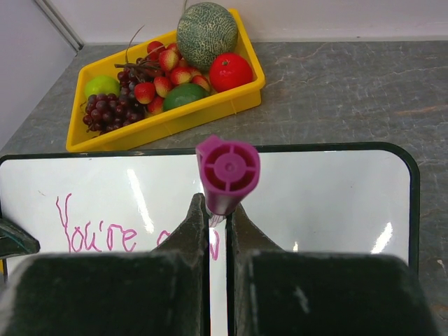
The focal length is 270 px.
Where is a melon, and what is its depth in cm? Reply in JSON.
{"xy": [207, 28], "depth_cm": 47.7}
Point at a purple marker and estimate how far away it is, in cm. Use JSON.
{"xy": [229, 164], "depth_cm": 6.0}
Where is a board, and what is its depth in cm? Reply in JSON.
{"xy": [323, 197], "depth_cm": 20.2}
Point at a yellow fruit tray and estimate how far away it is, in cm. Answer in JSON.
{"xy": [220, 105], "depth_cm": 46.5}
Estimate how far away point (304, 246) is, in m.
0.21
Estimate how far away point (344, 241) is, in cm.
20.0
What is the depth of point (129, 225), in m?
0.26
